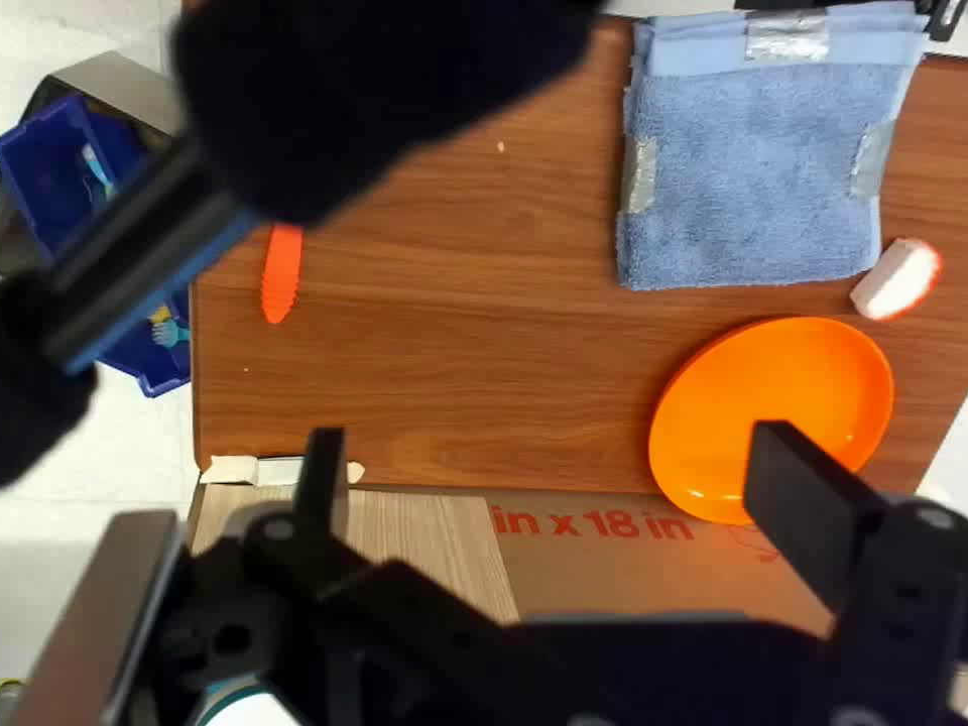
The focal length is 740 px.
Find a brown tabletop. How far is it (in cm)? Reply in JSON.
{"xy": [503, 393], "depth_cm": 55.2}
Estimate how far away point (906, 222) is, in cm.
50.6
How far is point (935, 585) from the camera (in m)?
0.091
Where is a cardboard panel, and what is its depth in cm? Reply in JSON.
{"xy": [643, 565], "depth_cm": 56.2}
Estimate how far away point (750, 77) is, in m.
0.446
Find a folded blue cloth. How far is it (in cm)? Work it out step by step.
Location: (748, 182)
Endpoints: (624, 152), (891, 141)
Apparent size = sqrt((891 - 624)^2 + (152 - 141)^2) = 267 px
True size ≈ 17.4 cm
Depth = focal length * true size / apparent size = 740 * 17.4 / 267 = 48.2 cm
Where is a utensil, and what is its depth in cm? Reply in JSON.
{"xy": [282, 271], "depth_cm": 48.9}
